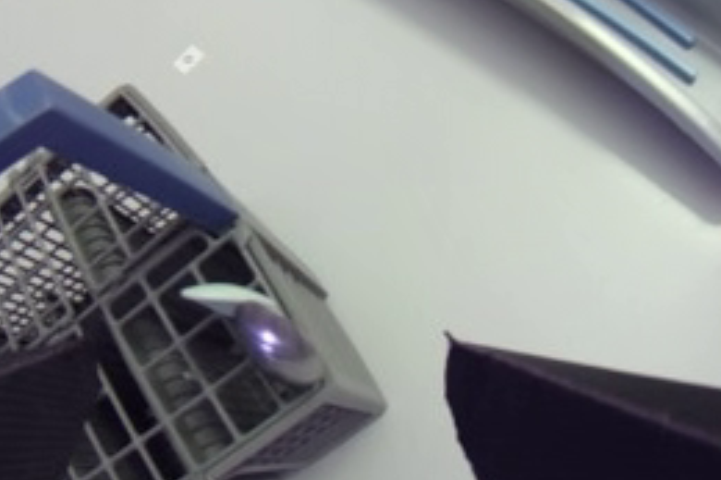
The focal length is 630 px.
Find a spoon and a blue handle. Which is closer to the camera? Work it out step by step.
Spoon: pixel (275, 342), depth: about 16.9 cm
Blue handle: pixel (34, 115), depth: about 12.9 cm
Comparison: 12.9 < 16.9
Answer: blue handle
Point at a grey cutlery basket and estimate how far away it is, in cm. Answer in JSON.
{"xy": [70, 264], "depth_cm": 22.6}
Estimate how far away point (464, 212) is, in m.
0.301
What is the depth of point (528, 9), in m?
0.312
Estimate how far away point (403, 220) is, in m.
0.311
